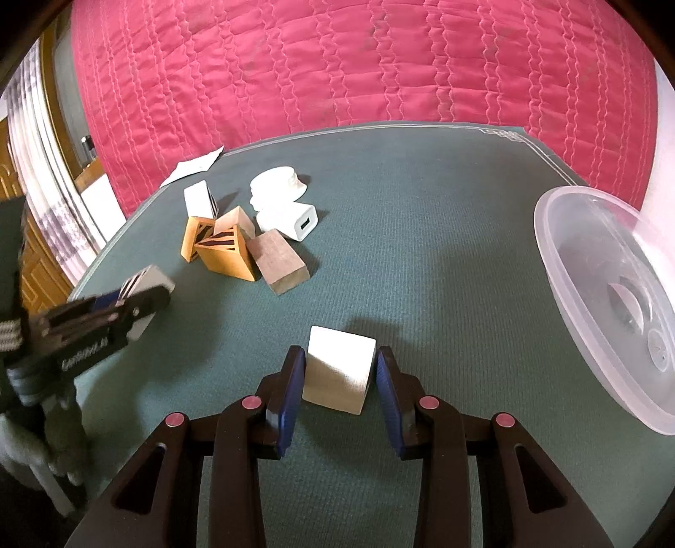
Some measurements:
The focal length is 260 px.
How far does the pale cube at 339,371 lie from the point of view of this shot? 4.4 inches
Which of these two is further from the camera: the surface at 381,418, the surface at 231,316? the surface at 231,316
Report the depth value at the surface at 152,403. 5.1 inches
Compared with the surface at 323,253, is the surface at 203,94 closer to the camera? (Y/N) N
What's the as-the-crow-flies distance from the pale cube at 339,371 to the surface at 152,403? 5.3 inches
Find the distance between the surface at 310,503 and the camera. 3.4 inches
